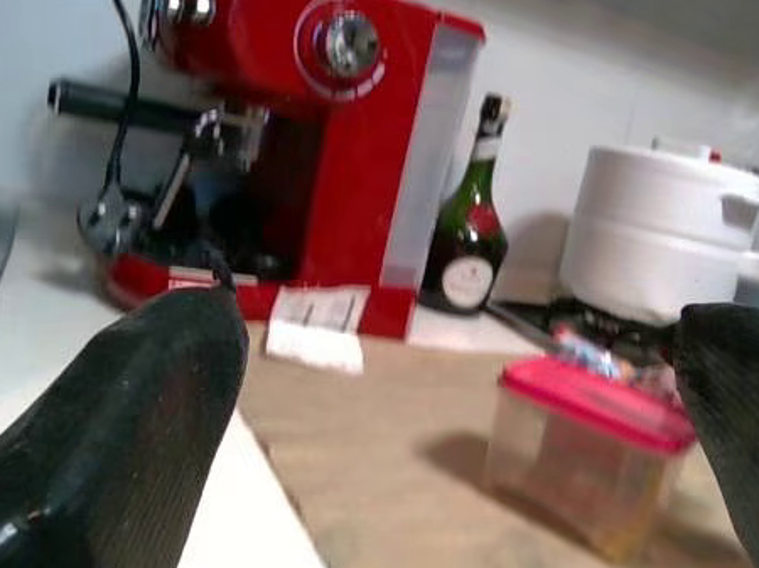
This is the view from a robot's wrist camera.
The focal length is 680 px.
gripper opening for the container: 86 mm.
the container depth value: 310 mm.
